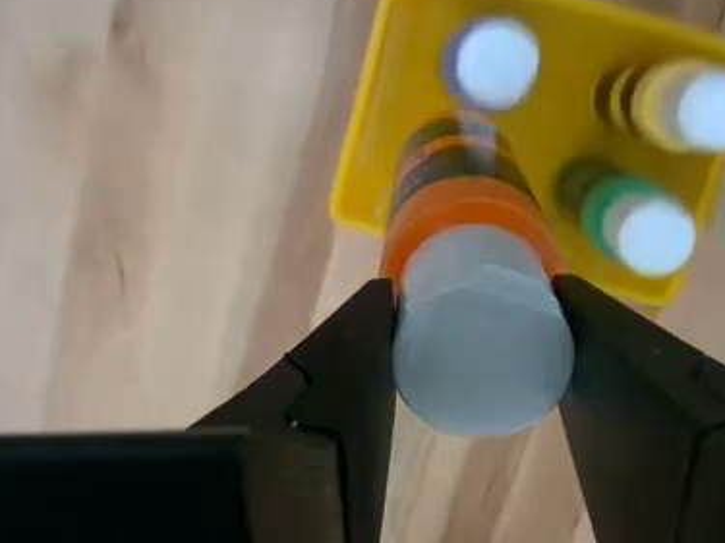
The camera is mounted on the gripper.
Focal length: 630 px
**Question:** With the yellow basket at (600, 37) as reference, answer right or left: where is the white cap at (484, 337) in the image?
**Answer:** Left.

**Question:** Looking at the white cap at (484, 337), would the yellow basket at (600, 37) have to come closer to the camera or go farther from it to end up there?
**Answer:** Closer.

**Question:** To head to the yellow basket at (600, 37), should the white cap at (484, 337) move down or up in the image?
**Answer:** Up.

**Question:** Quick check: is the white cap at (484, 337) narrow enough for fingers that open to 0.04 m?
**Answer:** Yes.

